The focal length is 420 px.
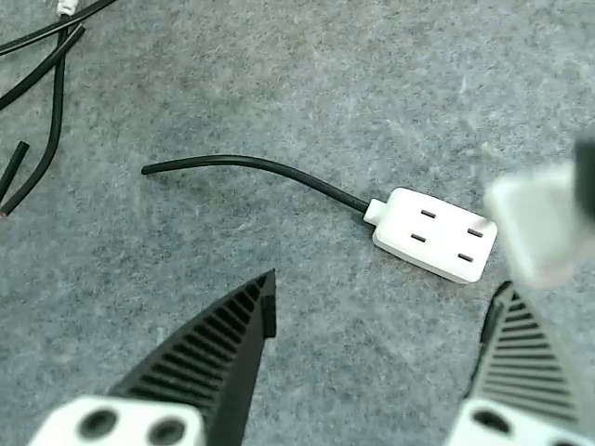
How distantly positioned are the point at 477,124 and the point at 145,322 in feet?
0.641

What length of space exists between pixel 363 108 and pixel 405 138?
0.028m

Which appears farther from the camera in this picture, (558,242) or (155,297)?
(155,297)

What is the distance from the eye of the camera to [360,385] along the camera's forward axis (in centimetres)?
19.8

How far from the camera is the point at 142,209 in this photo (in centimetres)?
22.5

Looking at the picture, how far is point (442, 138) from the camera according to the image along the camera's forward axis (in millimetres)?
212

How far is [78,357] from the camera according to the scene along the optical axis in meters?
0.216

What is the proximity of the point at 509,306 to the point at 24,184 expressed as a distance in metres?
0.238

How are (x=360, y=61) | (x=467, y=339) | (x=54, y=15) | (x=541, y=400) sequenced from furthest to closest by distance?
1. (x=54, y=15)
2. (x=360, y=61)
3. (x=467, y=339)
4. (x=541, y=400)

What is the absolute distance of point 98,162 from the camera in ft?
0.766

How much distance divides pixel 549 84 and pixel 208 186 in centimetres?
18.1

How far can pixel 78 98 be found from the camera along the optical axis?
0.242 meters

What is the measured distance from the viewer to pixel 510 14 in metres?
0.219

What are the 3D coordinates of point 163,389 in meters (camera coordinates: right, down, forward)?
(-0.026, 0.033, 0.083)

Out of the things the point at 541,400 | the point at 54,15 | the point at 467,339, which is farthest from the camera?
the point at 54,15

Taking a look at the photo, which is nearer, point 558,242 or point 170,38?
point 558,242

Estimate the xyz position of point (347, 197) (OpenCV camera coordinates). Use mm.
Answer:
(24, -12, 202)

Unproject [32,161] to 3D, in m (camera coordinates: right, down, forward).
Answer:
(-0.151, -0.035, 0.239)

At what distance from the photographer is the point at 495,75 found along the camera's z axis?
215 millimetres

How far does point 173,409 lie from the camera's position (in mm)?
75

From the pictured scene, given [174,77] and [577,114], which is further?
[174,77]

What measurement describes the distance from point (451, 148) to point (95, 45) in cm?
20.9

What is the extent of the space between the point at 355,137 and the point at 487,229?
0.258 ft
